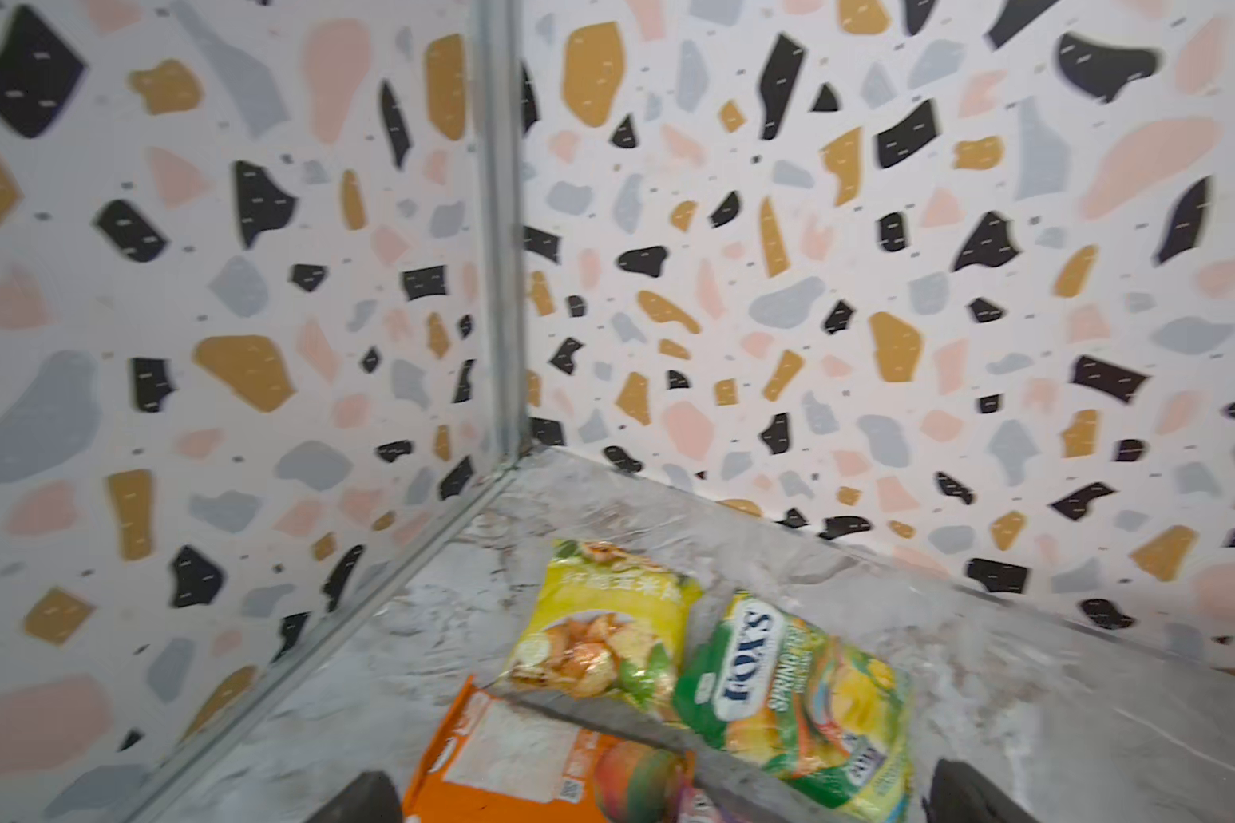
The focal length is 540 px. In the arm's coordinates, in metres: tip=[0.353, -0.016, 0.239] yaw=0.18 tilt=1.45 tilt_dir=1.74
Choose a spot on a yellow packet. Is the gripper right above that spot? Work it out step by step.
Yellow packet: pixel (603, 632)
Going straight down, the gripper lands: below the image
Error right in the image ≈ -0.017 m
Error up in the image ≈ 0.192 m
Image right, in the arm's axes = (cos(yaw), sin(yaw)) = (cos(0.18), sin(0.18)) = (0.984, 0.179)
Image up, in the arm's axes = (-sin(yaw), cos(yaw)) = (-0.179, 0.984)
Move = error right × image right + error up × image up = -0.017 × (0.984, 0.179) + 0.192 × (-0.179, 0.984) = (-0.051, 0.186) m
New position = tip + move = (0.353, -0.016) + (-0.051, 0.186) = (0.302, 0.170) m
Distance to move = √((-0.051)² + 0.186²) = 0.193 m
Lined up (within 0.02 m)? 0.193 ≥ 0.02, so no
